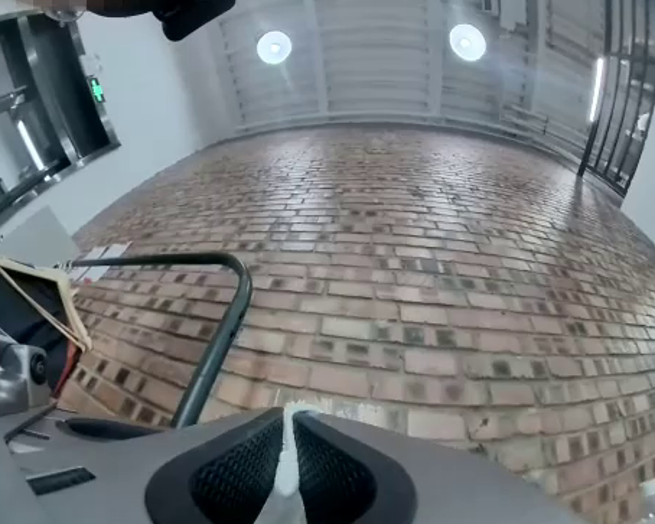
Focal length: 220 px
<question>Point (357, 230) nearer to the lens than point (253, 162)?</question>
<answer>Yes.</answer>
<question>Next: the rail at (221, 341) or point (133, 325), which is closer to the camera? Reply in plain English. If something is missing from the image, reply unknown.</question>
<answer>Of point (133, 325) and the rail at (221, 341), the one nearer the lens is the rail at (221, 341).</answer>
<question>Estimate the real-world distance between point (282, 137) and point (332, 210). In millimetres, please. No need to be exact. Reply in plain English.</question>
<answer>The straight-line distance between point (282, 137) and point (332, 210) is 2246 millimetres.</answer>
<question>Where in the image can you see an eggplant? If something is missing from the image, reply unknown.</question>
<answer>unknown</answer>
